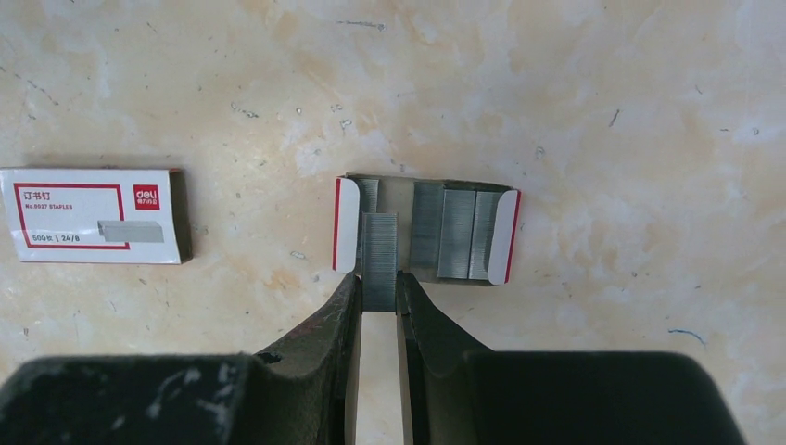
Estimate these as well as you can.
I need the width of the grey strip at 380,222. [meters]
0.012 m.

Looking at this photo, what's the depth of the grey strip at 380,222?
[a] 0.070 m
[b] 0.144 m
[b]

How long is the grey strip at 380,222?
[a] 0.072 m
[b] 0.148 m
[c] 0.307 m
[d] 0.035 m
[d]

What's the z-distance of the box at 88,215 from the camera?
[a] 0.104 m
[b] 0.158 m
[b]

